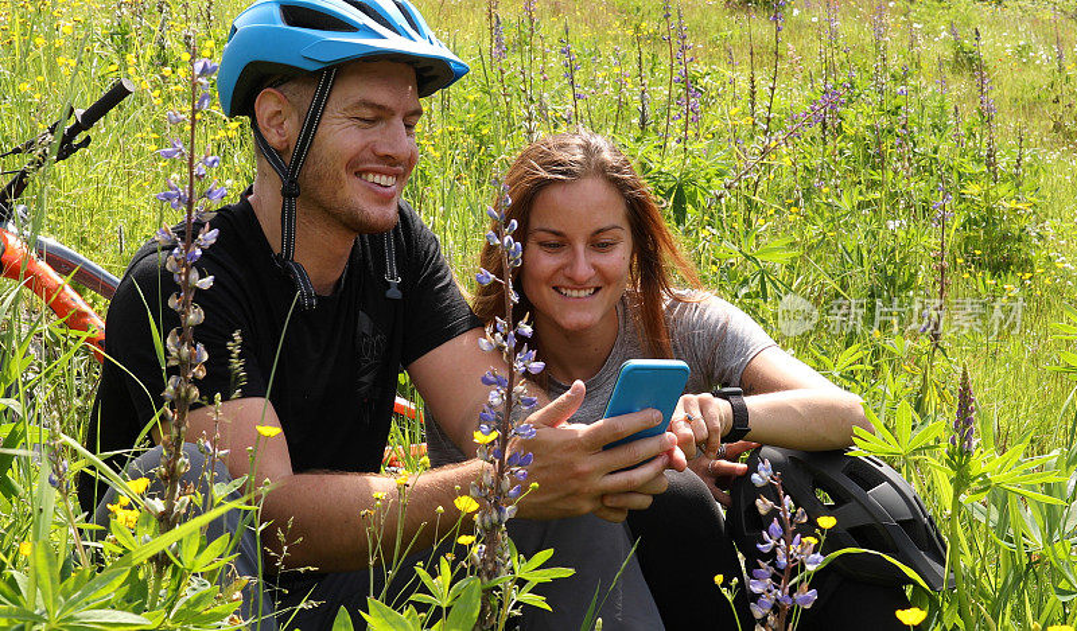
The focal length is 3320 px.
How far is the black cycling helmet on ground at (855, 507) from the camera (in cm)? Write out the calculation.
Endpoints: (726, 514), (946, 542)
Physical size ~ 21.0 cm
Size in the image = sqrt((946 - 726)**2 + (542 - 514)**2) = 222 px
Depth = focal length * physical size / size in the image = 3320 * 21.0 / 222 = 314.1 cm
